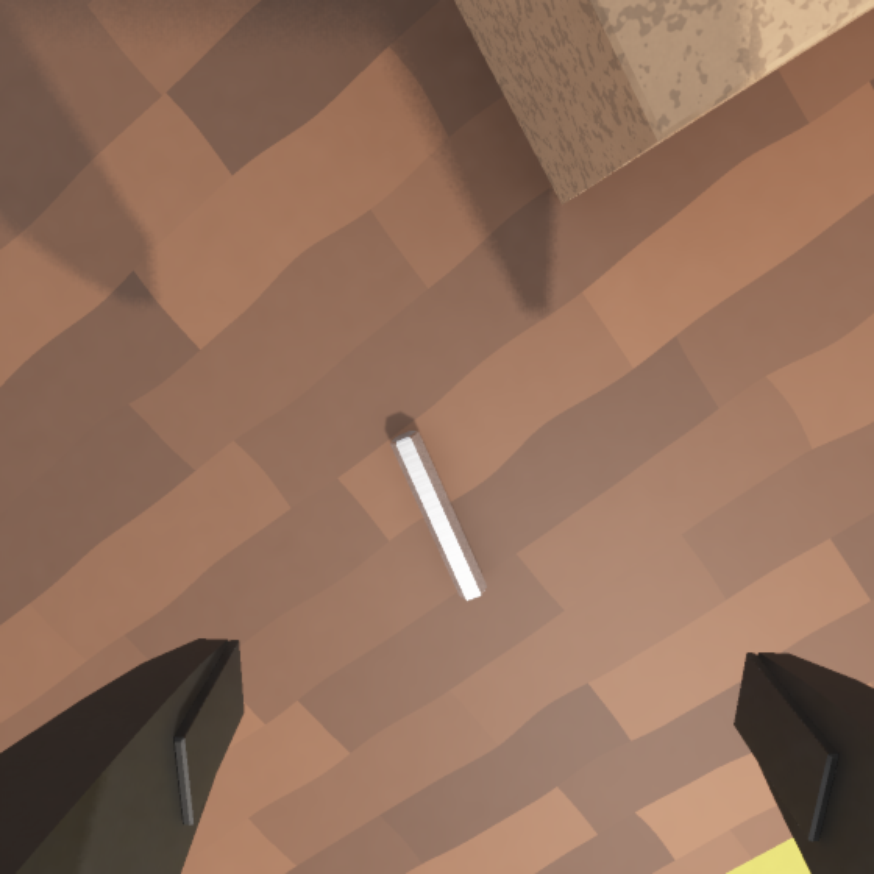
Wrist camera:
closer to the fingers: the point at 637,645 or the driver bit The closer one is the driver bit.
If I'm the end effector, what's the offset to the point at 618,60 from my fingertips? 1.7 centimetres to the right, 10.0 centimetres up and 0.9 centimetres forward to reach the point at 618,60.
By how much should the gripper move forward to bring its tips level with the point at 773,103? Something like 8.5 centimetres.
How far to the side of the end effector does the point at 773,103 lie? It comes to 7.8 centimetres to the right.
